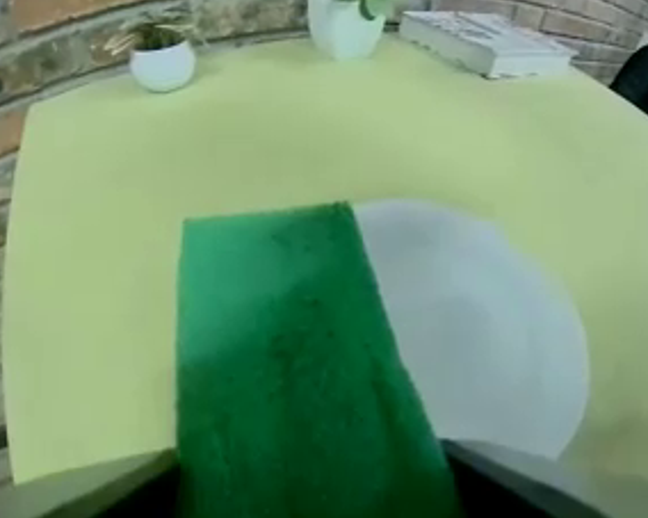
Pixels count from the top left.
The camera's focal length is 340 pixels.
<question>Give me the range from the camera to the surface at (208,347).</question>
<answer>9.8 cm</answer>
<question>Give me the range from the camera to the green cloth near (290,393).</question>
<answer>9.3 cm</answer>
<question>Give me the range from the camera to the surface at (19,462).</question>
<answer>10.0 cm</answer>
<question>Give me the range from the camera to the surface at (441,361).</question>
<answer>14.3 cm</answer>
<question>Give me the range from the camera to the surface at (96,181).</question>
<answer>21.3 cm</answer>
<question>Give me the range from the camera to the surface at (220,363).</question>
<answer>9.6 cm</answer>
